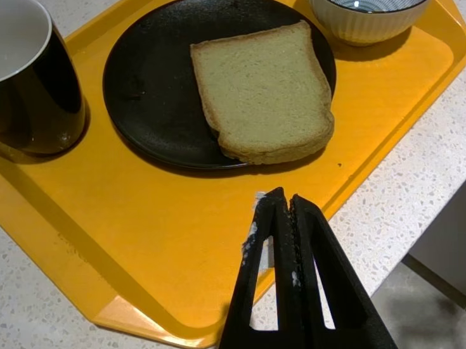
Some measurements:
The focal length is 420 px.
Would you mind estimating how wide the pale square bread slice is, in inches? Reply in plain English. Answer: It's about 4.0 in across.
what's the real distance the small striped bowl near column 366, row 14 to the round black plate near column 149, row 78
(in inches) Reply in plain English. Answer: ~7.5 in
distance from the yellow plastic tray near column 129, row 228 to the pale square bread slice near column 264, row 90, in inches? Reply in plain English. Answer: Just about 6.1 in.
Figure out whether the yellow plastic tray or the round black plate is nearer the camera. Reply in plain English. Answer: It's the yellow plastic tray.
